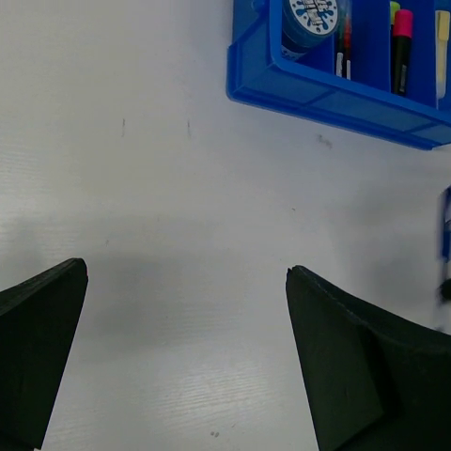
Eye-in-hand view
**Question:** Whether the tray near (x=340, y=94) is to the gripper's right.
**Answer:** Yep

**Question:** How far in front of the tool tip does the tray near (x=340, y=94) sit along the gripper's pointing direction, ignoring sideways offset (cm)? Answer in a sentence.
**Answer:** To be level with the tray near (x=340, y=94), the gripper must still advance 24.8 centimeters.

